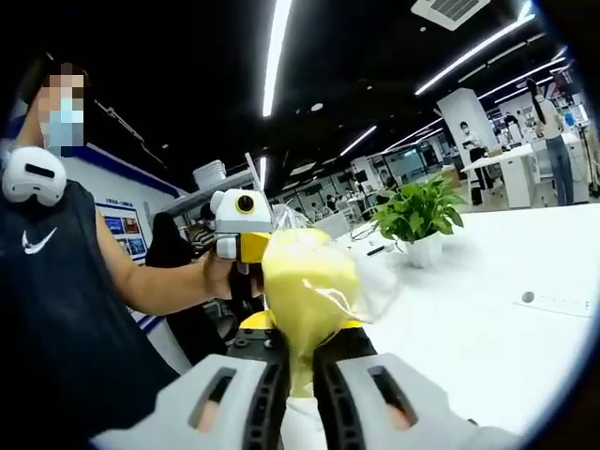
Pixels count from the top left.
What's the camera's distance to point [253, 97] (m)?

Approximately 2.349 meters

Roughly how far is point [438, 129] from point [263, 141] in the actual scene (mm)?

Approximately 4720 millimeters

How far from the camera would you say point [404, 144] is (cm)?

Approximately 489.9 centimeters

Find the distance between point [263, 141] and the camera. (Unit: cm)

Approximately 371.7 centimeters

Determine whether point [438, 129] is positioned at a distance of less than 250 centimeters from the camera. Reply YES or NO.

NO

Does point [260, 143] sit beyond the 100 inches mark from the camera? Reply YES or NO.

YES

